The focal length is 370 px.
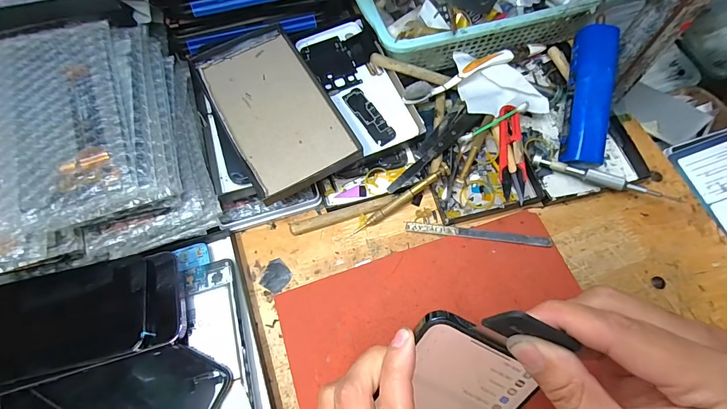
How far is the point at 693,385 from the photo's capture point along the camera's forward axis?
148 mm

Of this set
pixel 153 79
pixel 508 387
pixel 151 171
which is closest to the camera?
pixel 508 387

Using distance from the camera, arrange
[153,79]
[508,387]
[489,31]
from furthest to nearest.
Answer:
1. [489,31]
2. [153,79]
3. [508,387]

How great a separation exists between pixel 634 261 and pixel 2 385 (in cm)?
52.2

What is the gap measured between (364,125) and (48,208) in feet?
0.85

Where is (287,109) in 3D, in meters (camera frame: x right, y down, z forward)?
(-0.072, -0.090, 0.350)

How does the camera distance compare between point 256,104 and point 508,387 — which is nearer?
point 508,387

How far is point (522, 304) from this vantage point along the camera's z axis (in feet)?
1.04

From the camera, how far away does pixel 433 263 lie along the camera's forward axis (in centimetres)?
33.3

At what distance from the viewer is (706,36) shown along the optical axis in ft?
1.76

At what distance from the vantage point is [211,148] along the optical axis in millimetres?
348

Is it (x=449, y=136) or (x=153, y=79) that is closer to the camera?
(x=153, y=79)

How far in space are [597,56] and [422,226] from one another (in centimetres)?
22.4

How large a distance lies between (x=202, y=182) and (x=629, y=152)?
406 millimetres

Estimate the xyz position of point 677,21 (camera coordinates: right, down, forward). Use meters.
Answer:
(0.256, -0.149, 0.302)

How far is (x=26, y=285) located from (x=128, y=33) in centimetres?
22.7

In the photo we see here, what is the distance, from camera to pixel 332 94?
38.8 cm

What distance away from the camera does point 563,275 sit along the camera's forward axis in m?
0.33

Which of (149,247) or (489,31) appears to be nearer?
(149,247)

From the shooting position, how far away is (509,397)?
0.21 m

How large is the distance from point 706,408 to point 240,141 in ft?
1.11

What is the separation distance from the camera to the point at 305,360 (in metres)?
0.31

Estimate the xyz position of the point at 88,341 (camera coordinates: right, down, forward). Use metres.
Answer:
(-0.219, 0.109, 0.295)
